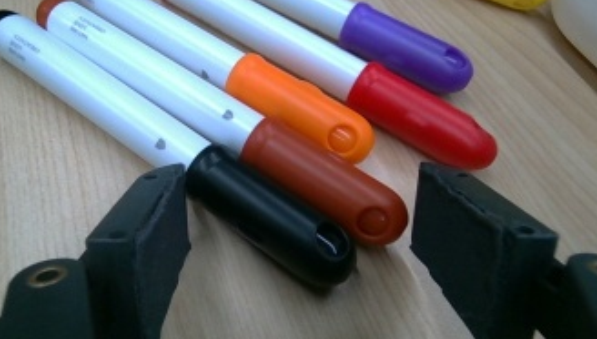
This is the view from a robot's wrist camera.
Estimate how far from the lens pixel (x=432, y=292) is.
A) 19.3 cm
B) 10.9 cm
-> B)
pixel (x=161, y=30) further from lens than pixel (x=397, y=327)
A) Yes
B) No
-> A)
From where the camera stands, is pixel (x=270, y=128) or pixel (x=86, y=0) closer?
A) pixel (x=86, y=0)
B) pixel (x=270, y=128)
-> B)
